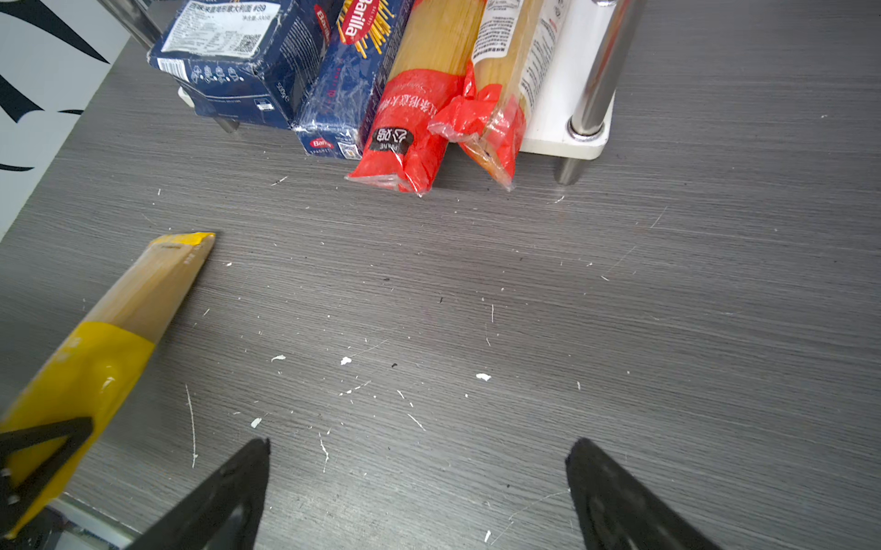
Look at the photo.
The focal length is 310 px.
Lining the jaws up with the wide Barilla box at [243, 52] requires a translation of 15.8 centimetres left and 13.3 centimetres up.
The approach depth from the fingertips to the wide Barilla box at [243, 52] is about 27.9 centimetres.
